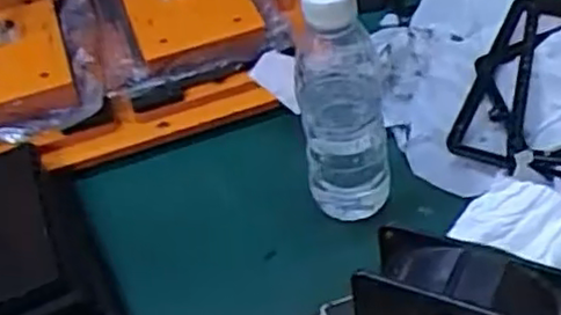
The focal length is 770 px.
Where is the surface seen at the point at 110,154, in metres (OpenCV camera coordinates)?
(-0.136, -0.002, 0.650)

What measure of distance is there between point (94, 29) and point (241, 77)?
136 mm

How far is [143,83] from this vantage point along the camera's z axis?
0.656 meters

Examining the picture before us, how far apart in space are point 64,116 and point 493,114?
0.337 metres

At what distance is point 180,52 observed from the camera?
25.49 inches

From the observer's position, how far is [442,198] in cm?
58.3

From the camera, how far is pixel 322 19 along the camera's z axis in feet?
1.508

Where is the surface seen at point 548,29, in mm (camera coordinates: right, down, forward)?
(223, -107, 622)

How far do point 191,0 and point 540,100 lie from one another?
0.323 m

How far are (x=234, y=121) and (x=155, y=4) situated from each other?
0.140m

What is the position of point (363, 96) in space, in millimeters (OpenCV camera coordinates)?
(59, -43, 539)

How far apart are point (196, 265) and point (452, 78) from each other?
252 millimetres

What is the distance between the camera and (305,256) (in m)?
0.558

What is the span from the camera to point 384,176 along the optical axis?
55.3cm

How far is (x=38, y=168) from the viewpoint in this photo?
0.620 metres

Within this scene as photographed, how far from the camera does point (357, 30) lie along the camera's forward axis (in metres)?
0.497

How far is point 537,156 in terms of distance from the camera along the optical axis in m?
0.536

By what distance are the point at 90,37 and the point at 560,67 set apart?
394mm
